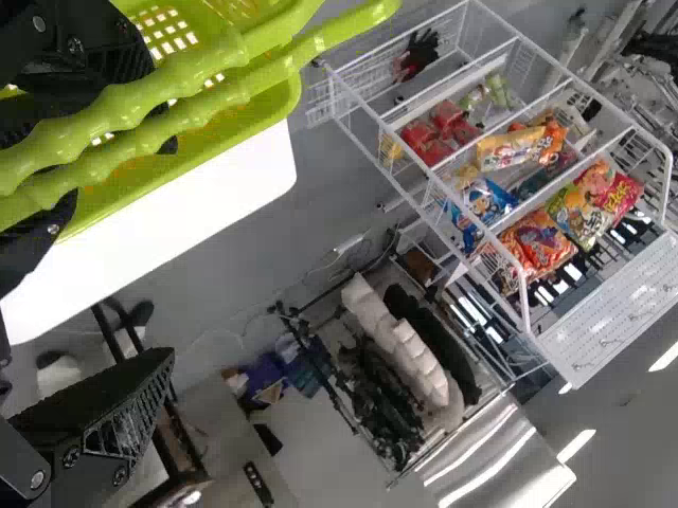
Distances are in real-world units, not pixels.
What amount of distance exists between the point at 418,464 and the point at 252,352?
1662 mm

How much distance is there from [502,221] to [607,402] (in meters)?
5.29

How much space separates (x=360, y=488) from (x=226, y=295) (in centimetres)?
264.9

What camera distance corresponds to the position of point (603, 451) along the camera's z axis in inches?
164.98

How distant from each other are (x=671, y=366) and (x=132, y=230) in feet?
20.02

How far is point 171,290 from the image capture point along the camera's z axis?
2281 millimetres

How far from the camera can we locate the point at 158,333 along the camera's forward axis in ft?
8.25

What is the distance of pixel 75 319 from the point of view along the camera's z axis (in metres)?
1.91

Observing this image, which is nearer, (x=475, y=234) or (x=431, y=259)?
(x=475, y=234)

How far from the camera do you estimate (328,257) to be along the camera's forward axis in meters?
3.22

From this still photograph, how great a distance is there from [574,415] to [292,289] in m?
4.70

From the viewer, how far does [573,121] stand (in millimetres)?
3306

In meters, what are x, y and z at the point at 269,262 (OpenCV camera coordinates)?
(-0.447, 0.085, 2.724)

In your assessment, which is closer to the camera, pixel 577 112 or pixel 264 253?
pixel 264 253

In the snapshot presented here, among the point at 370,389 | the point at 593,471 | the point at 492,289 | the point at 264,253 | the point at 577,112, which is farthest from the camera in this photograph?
the point at 593,471

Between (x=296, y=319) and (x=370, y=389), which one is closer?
(x=370, y=389)

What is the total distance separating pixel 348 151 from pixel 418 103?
32.02 inches

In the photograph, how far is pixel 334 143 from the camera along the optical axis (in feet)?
7.20

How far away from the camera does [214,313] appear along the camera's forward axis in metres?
2.78

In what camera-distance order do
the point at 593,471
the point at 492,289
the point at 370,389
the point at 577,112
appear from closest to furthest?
the point at 492,289
the point at 370,389
the point at 577,112
the point at 593,471

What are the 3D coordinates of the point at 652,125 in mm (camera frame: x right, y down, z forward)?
(2105, -838, 2762)

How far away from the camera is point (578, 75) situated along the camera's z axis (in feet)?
10.48

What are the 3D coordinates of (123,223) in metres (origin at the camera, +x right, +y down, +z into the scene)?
(-0.357, -0.044, 0.689)
